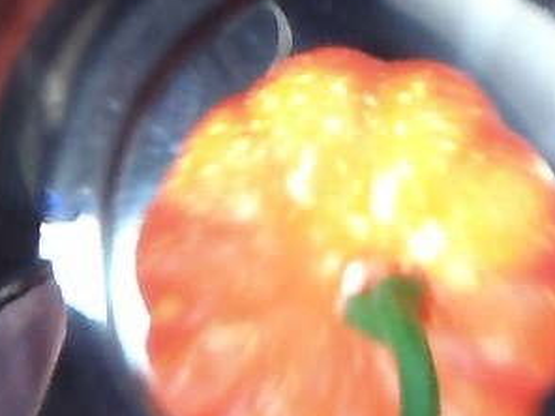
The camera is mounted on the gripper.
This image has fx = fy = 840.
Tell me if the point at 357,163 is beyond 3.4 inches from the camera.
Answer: yes
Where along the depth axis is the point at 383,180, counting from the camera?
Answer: Around 0.12 meters.
